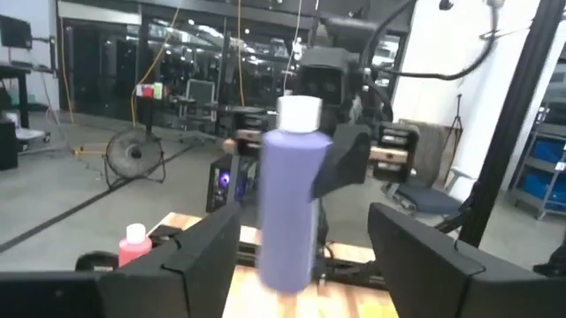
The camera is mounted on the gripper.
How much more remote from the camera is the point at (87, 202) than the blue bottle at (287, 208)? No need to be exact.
Compared with the blue bottle at (287, 208), the point at (87, 202) is farther from the lens by 2.3 meters.
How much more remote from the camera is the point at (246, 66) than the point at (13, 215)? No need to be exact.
Compared with the point at (13, 215), the point at (246, 66) is farther from the lens by 2.5 meters.
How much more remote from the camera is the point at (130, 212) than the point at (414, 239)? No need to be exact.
Compared with the point at (414, 239), the point at (130, 212) is farther from the lens by 2.4 meters.
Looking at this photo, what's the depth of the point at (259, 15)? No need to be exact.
The camera is separated from the point at (259, 15) by 4.5 meters.
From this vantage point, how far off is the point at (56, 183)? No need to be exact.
The range from the camera to the point at (56, 183) is 2.8 meters.
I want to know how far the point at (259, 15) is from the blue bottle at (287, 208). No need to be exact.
In the real scene, the point at (259, 15) and the blue bottle at (287, 208) are separated by 5.0 meters, point to point.
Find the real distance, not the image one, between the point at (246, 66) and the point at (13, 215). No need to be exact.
From the point at (246, 66) to the point at (13, 215) it is 3.5 meters.
